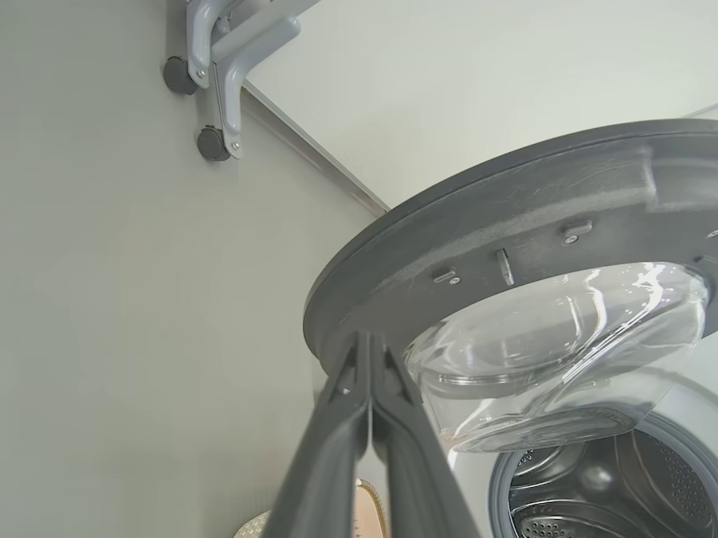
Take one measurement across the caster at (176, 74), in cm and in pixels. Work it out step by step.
Physical size ≈ 7.1 cm
Edge pixels: (169, 58), (186, 94)
Size in the image = √((186 - 169)² + (94 - 58)²) = 40 px
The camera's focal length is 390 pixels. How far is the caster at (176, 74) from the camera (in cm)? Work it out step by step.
Distance = focal length × physical size / size in the image = 390 × 7.1 / 40 = 69.2 cm
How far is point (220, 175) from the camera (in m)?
0.728
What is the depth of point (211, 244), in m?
0.649
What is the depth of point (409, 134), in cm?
94.8
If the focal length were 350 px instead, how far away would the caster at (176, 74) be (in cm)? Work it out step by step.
Distance = focal length × physical size / size in the image = 350 × 7.1 / 40 = 62.1 cm
